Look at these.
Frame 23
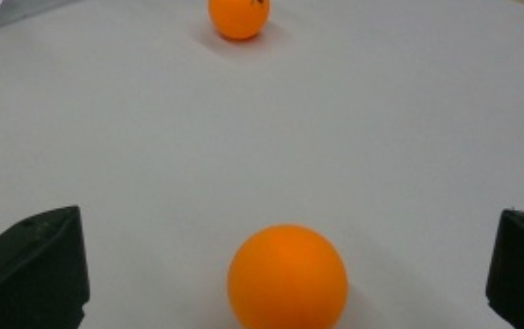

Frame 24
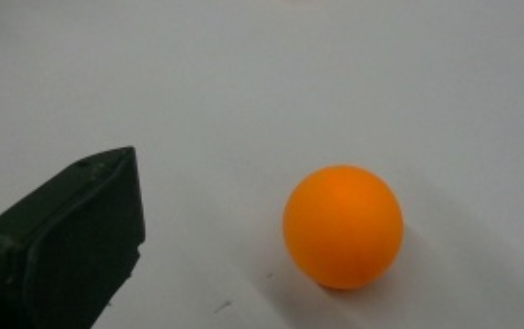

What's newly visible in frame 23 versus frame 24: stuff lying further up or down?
up
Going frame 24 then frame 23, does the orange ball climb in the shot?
no
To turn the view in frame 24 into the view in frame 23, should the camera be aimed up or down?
up
